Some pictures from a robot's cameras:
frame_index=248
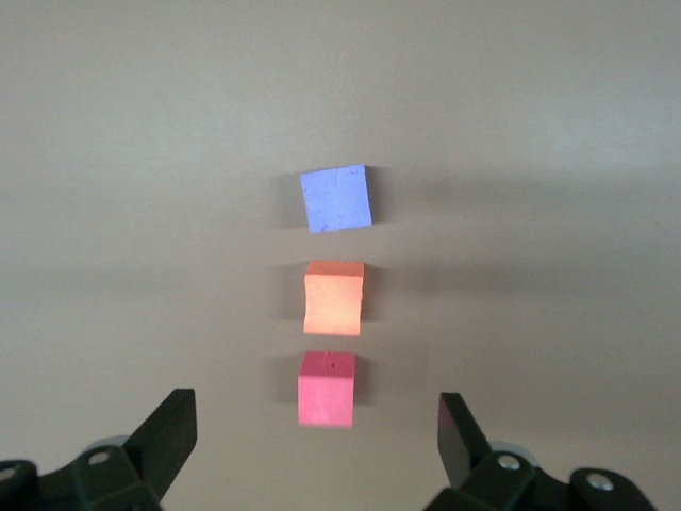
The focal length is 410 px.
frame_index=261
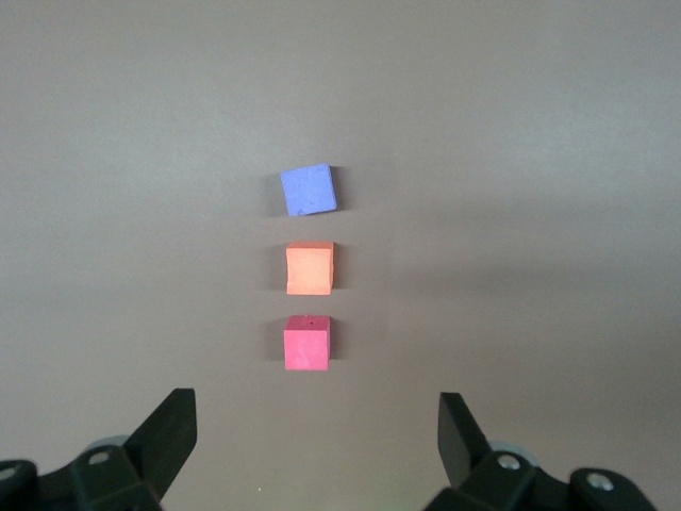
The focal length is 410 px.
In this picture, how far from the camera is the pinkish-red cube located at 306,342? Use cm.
57.3 centimeters
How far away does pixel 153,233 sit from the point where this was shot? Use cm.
60.2 centimeters
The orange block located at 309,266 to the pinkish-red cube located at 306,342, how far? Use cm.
10.8 centimeters
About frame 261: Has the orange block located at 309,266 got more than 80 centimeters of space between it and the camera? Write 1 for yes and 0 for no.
0
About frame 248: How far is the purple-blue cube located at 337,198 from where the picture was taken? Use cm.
39.5 centimeters
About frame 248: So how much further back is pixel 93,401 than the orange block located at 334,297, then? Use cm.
10.1 centimeters
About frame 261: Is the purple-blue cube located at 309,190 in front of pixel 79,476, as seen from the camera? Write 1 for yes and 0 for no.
0
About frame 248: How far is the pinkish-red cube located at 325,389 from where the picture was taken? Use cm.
44.6 centimeters
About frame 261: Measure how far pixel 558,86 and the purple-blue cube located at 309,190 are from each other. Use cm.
36.8 centimeters
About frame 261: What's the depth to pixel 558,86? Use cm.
55.6 centimeters
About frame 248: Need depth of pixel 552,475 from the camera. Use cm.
52.0 centimeters
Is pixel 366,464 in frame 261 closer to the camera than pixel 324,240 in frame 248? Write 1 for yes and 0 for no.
0
